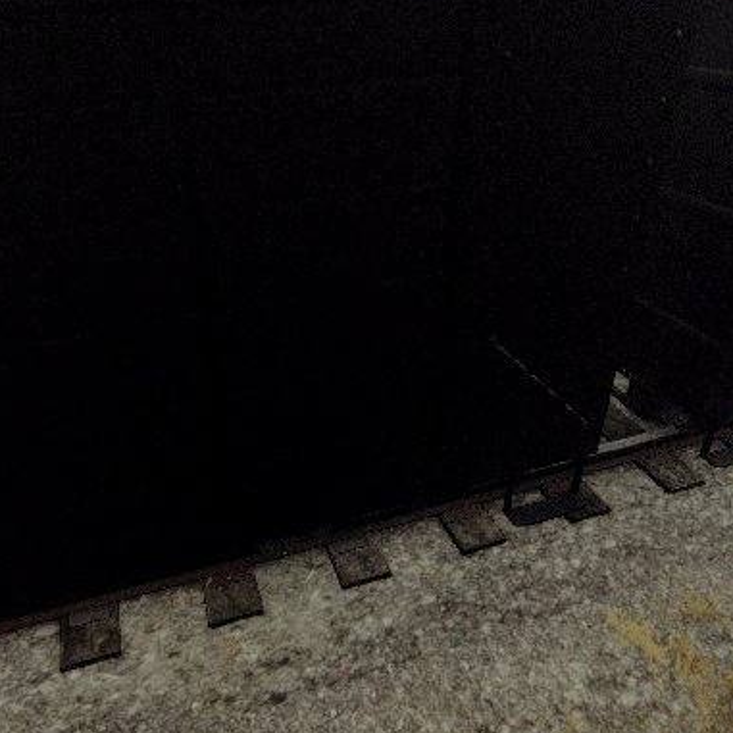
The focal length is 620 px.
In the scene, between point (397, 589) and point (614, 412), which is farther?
point (614, 412)

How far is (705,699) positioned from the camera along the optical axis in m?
4.70

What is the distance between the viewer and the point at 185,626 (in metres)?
4.72

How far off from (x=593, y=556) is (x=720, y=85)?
12.0 feet

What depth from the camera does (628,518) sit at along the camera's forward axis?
5870 mm

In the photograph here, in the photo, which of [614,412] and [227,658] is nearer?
[227,658]

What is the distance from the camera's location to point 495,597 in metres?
5.20

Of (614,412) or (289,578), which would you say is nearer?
(289,578)

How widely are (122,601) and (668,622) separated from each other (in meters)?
4.11

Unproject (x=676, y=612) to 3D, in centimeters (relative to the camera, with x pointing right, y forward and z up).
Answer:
(227, 533, -179)

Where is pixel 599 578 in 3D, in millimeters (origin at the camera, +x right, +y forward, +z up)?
(1770, 5463, -1607)

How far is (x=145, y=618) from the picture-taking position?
4740 mm

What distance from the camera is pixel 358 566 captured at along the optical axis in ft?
17.0

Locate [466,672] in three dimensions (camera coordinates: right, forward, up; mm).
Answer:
(636, 4804, -2083)

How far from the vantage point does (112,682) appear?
4360 mm

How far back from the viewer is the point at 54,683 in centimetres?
431

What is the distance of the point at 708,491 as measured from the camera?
6204 millimetres

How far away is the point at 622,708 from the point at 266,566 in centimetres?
260

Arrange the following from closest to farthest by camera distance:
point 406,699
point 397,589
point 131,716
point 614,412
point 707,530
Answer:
point 131,716
point 406,699
point 397,589
point 707,530
point 614,412

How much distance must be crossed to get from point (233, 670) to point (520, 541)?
8.23 ft

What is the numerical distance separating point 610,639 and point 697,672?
0.54m

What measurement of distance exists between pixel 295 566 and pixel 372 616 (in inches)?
28.0

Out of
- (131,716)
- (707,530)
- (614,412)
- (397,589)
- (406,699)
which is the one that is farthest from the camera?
(614,412)
